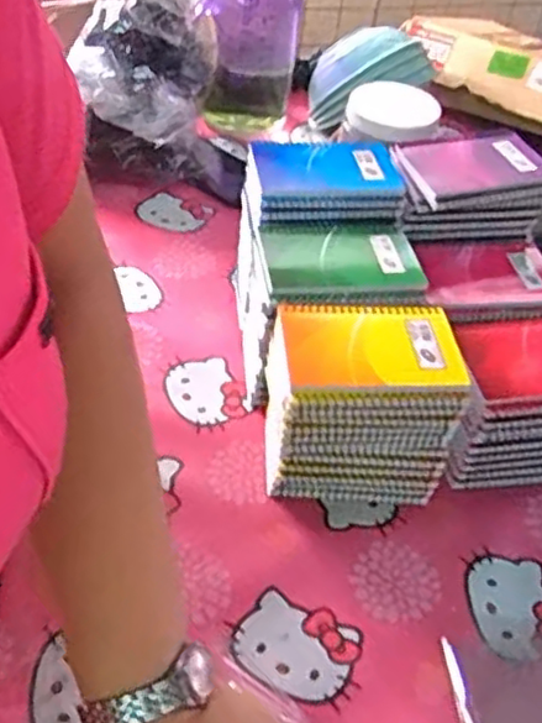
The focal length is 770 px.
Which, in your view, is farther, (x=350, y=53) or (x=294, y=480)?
(x=350, y=53)

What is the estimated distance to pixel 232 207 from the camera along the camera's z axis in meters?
0.895

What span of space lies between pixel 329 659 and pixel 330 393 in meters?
0.183

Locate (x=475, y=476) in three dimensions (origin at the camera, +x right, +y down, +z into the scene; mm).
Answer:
(169, 94, 665)

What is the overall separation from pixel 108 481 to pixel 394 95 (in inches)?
22.68

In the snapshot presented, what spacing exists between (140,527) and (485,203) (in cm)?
49.5

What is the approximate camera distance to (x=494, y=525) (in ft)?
2.119

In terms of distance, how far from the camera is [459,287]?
2.304 feet

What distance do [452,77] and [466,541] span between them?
0.652 metres

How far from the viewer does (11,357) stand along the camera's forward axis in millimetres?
222

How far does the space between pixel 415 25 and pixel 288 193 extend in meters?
0.509

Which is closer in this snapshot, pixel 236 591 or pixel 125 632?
pixel 125 632

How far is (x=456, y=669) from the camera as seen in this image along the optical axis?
1.837 feet

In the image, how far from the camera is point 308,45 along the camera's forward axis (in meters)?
1.116

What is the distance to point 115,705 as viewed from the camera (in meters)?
0.372

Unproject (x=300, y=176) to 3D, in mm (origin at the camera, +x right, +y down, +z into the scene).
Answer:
(27, -170, 702)

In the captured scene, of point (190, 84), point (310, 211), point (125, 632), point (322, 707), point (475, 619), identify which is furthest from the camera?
point (190, 84)

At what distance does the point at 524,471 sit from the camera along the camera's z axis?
66.5 cm

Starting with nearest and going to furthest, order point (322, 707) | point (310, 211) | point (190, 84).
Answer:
point (322, 707) < point (310, 211) < point (190, 84)

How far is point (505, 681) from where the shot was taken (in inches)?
22.17

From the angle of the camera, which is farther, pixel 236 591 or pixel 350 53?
pixel 350 53

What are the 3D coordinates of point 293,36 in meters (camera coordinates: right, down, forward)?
(0.028, -0.409, 0.953)

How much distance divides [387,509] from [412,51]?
1.990 feet
